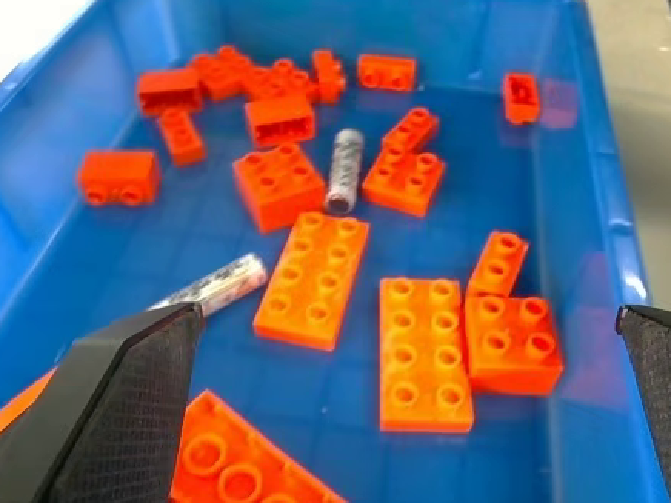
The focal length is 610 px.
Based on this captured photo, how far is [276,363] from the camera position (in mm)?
221

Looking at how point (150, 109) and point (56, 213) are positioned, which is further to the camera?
point (150, 109)

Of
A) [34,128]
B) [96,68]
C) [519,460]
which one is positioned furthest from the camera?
[96,68]

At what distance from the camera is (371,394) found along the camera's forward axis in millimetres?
212

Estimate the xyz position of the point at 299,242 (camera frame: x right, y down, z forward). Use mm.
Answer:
(-14, -3, 245)

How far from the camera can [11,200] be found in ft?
0.772

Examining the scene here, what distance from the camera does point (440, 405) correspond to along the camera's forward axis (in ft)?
0.640

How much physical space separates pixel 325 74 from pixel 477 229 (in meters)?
0.125

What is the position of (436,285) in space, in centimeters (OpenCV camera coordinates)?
(3.8, 1.3, 23.0)

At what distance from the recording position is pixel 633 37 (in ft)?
1.239

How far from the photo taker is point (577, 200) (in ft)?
0.706

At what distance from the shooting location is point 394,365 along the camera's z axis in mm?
206

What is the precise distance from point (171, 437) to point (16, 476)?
0.097ft

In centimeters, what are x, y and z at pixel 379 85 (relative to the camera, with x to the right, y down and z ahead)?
(2.4, -9.2, 33.8)

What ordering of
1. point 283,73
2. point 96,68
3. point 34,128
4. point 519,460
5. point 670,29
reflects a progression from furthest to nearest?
point 670,29 > point 283,73 > point 96,68 > point 34,128 > point 519,460

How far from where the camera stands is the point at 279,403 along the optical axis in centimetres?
21.0

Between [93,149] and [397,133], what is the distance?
0.471ft

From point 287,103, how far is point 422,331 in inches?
5.78

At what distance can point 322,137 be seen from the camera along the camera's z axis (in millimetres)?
310

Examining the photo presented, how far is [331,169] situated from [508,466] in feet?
0.492

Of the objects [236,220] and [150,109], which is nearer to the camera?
[236,220]

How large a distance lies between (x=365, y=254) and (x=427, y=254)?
2.6 cm

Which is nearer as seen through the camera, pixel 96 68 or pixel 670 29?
pixel 96 68
